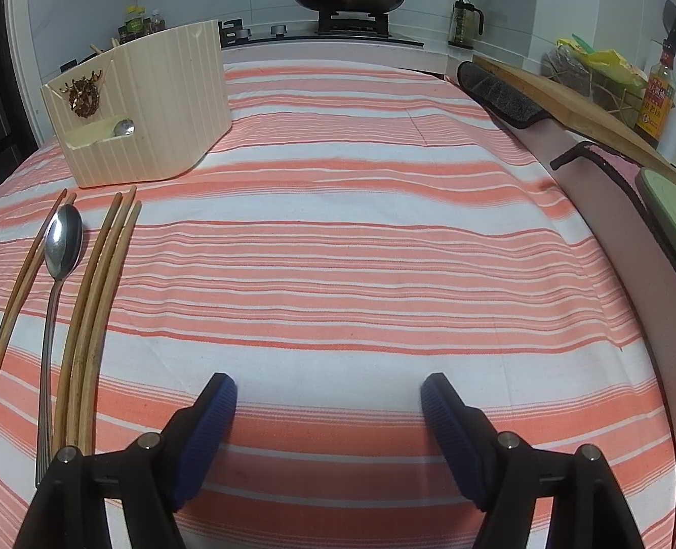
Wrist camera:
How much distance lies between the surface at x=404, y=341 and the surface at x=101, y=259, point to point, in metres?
0.184 metres
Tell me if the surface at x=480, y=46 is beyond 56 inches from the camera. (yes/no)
no
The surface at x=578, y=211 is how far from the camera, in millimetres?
189 millimetres
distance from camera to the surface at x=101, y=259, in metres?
0.156 metres
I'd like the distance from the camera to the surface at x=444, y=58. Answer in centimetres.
47.7 centimetres
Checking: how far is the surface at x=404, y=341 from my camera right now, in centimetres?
12.9 centimetres
